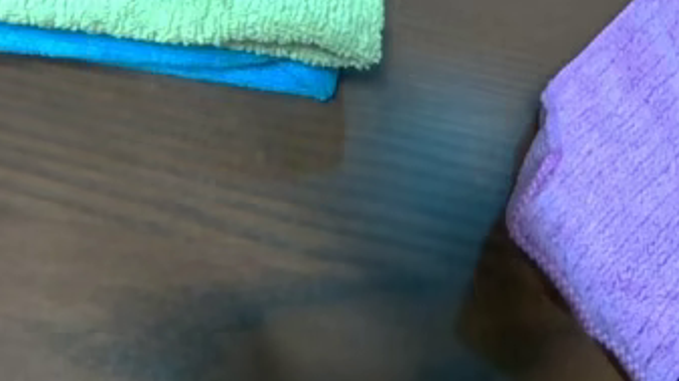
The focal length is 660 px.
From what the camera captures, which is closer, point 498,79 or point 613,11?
point 498,79

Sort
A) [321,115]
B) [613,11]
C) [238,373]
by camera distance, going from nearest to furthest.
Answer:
[238,373] → [321,115] → [613,11]

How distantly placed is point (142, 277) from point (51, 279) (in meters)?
0.03

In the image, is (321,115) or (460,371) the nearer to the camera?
(460,371)

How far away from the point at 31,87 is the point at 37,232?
0.192 feet

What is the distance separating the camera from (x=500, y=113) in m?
0.25

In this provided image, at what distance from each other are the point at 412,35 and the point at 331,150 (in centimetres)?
6.4

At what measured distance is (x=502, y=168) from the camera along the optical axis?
243mm

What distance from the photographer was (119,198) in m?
0.22

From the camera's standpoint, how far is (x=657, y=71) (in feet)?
0.88

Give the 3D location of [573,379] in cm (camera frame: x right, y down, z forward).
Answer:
(7.6, 6.1, 21.1)

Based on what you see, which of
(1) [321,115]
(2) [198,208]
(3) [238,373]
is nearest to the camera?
(3) [238,373]

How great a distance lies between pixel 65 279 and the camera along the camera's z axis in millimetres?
210

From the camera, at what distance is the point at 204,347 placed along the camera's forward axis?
0.673 ft

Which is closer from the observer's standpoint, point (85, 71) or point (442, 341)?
point (442, 341)

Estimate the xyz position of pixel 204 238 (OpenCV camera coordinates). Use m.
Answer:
(-0.045, 0.016, 0.221)

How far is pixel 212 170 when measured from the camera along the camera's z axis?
232 mm

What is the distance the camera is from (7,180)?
223mm

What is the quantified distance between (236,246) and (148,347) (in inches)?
1.66

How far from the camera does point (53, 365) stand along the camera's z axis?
19.9cm

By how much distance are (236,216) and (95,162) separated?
53mm

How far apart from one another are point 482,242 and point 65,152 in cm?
14.9

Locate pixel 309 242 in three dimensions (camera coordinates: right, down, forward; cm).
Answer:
(-1.0, 1.8, 22.3)
